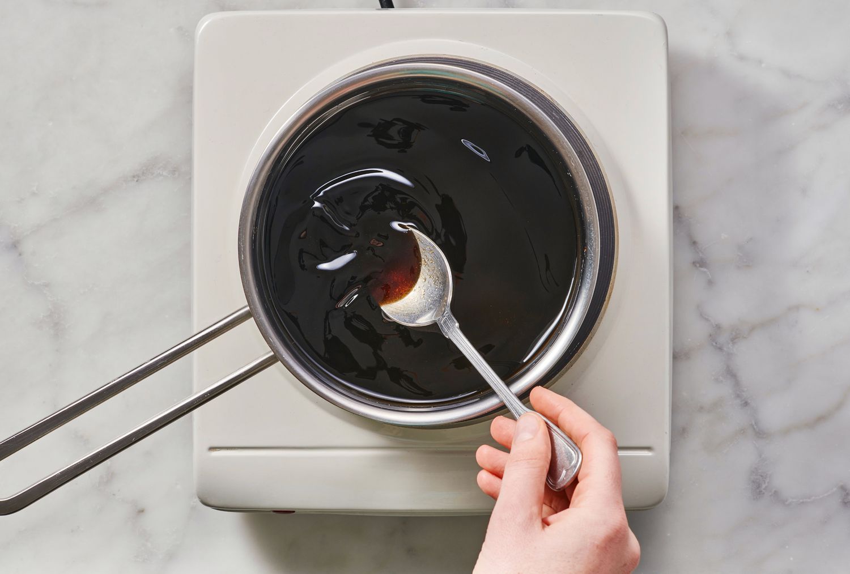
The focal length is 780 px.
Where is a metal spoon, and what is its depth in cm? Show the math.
Pixel: (440, 314)
Endpoints: (396, 227), (572, 480)
Span in pixels = √((572 − 396)² + (480 − 227)²) = 308 px
Physical span ≈ 15.8 cm
Distance = focal length × physical span / span in pixels = 780 × 15.8 / 308 = 40.0 cm
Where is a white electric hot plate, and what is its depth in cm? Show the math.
Pixel: (369, 451)
Endpoints: (243, 509), (593, 13)
Span in pixels = √((593 − 243)² + (509 − 13)²) = 607 px
Physical span ≈ 34.4 cm
Distance = focal length × physical span / span in pixels = 780 × 34.4 / 607 = 44.2 cm
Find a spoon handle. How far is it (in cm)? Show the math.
Pixel: (557, 437)
Endpoints: (442, 317), (574, 476)
Span in pixels = √((574 − 442)² + (476 − 317)²) = 207 px
Physical span ≈ 10.1 cm
Distance = focal length × physical span / span in pixels = 780 × 10.1 / 207 = 38.1 cm
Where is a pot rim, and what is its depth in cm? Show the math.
Pixel: (587, 209)
Endpoints: (243, 202), (615, 255)
Span in pixels = √((615 − 243)² + (255 − 202)²) = 376 px
Physical span ≈ 19.0 cm
Distance = focal length × physical span / span in pixels = 780 × 19.0 / 376 = 39.4 cm
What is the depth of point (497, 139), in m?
0.401
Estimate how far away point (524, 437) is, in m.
0.365
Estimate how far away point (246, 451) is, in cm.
44.7
